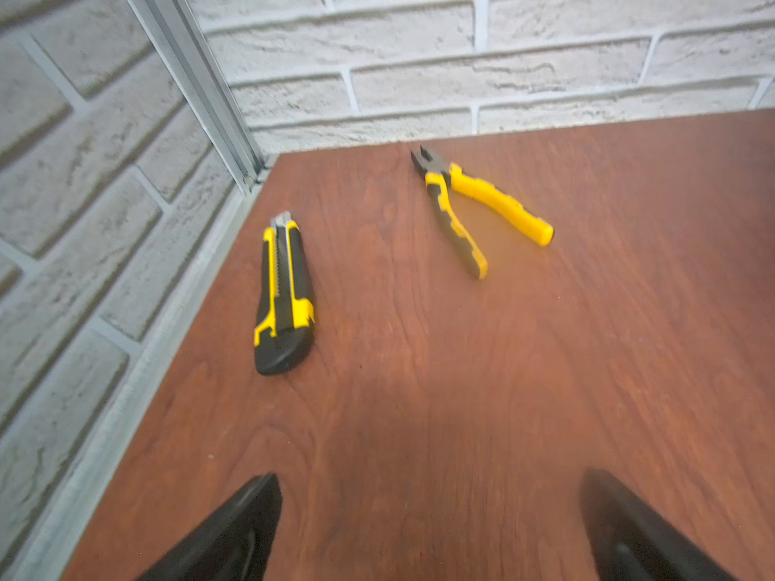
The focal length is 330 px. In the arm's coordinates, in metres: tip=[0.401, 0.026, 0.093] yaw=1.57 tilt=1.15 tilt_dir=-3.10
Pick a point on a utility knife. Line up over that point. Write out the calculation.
Utility knife: pixel (281, 297)
Where the gripper would land: (451, 521)
Offset right in the image ≈ -0.117 m
Offset up in the image ≈ 0.128 m
Image right, in the arm's axes = (cos(yaw), sin(yaw)) = (cos(1.57), sin(1.57)) = (0.001, 1.000)
Image up, in the arm's axes = (-sin(yaw), cos(yaw)) = (-1.000, 0.001)
Move = offset right × image right + offset up × image up = -0.117 × (0.001, 1.000) + 0.128 × (-1.000, 0.001) = (-0.128, -0.117) m
Target = tip + move = (0.401, 0.026) + (-0.128, -0.117) = (0.273, -0.091) m
Length of the move = √((-0.128)² + (-0.117)²) = 0.173 m
Lined up before the move (within 0.02 m)? 0.173 ≥ 0.02, so no
